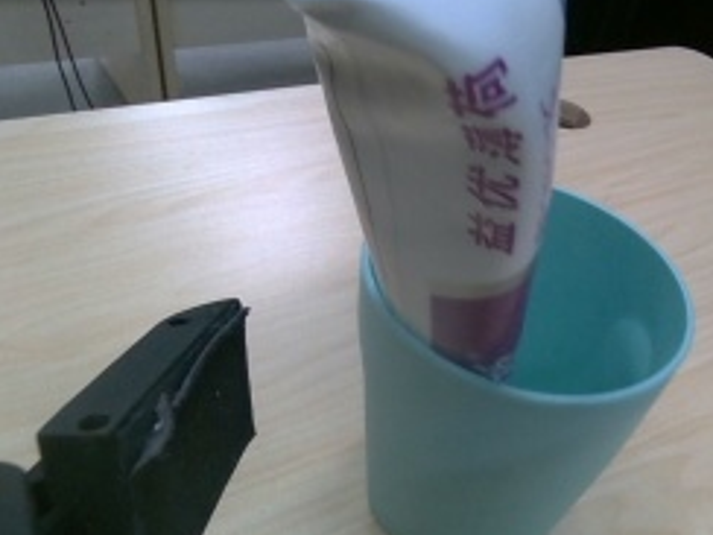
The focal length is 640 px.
Input: please estimate depth for the cup at pixel (518, 416)
Measure in cm.
Output: 13.3 cm
Input: How far from the camera would you say the white tube at pixel (442, 130) is? Measure in cm.
Output: 8.0 cm
Input: Given 30 cm, is point (565, 296) nearer the camera than that?
Output: Yes
Input: Which of the two, point (574, 21) or point (71, 469), is further from the camera?
Output: Point (574, 21)
